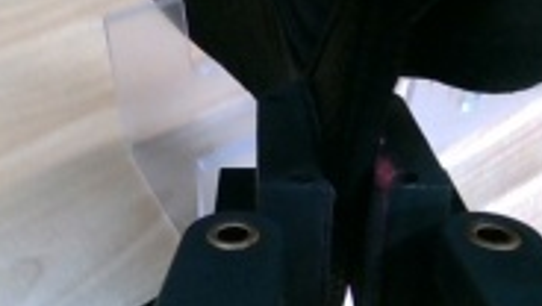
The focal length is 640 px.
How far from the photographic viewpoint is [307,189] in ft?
0.26

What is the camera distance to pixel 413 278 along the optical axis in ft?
0.28

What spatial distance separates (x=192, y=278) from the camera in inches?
2.60

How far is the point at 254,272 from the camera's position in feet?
0.22

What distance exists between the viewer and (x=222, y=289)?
0.07m

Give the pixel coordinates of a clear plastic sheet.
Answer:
(145, 63)

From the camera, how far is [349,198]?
87 mm

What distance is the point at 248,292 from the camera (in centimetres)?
6.4
